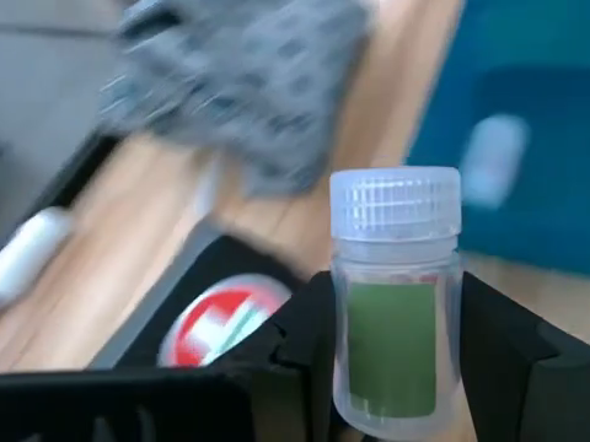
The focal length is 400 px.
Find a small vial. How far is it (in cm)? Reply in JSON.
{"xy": [395, 204], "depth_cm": 8.4}
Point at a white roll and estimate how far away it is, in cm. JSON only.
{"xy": [1, 284], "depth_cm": 31.7}
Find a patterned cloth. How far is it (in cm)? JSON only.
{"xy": [236, 65], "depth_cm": 27.5}
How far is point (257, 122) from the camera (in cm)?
27.5
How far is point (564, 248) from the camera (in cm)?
19.2
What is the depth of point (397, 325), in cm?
8.5
